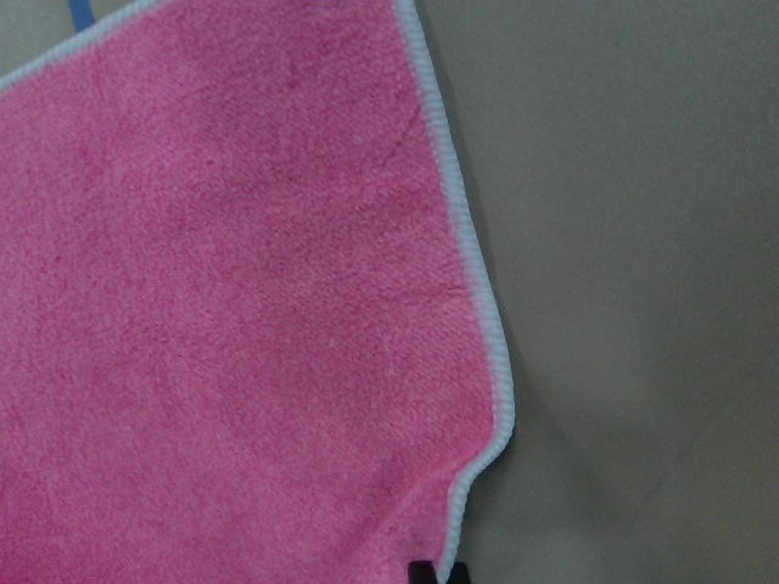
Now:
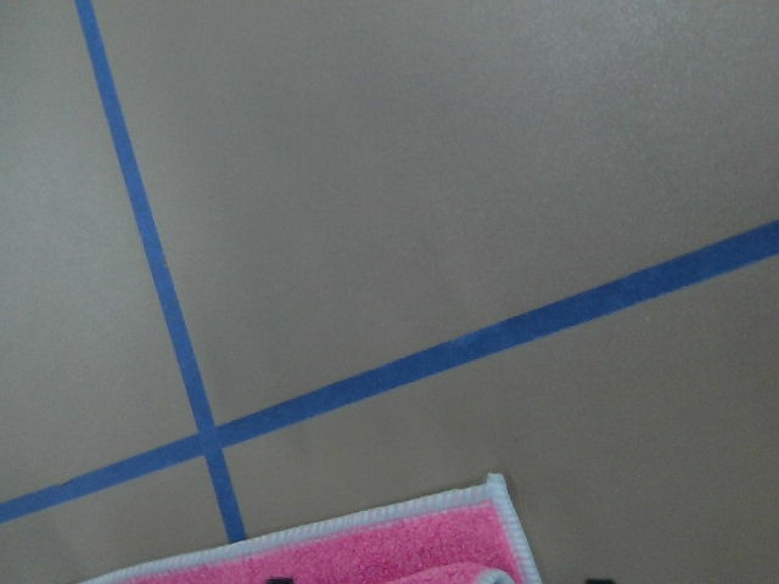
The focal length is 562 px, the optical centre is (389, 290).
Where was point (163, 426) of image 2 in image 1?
out of view
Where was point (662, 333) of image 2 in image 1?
out of view
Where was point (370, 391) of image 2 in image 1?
out of view
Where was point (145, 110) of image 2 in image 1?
out of view
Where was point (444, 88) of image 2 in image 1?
out of view
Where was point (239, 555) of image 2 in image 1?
[88, 48]
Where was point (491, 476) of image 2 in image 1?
out of view
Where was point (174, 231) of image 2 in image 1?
out of view
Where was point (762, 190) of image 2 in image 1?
out of view
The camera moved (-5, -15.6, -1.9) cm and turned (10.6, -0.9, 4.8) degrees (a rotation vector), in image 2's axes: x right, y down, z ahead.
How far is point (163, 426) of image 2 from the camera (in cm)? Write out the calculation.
Match in image 1: out of view, so can't triangulate
Estimated depth ≈ 26.2 cm
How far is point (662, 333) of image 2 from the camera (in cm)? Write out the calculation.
Match in image 1: out of view, so can't triangulate
Estimated depth ≈ 18.7 cm
